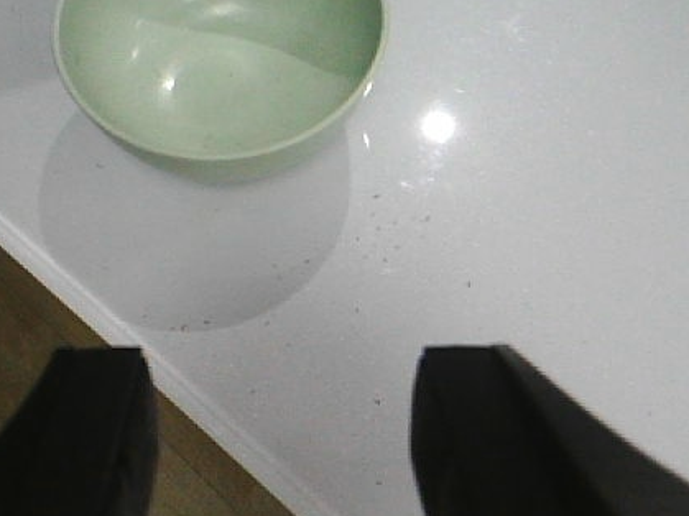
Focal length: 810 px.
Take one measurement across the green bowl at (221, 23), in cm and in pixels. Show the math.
Real size ≈ 12.8 cm
Edge pixels: (55, 29), (383, 29)
Size in the image = 383 - 55 = 328 px
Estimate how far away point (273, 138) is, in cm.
35.2
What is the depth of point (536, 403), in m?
0.092
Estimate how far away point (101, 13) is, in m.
0.345
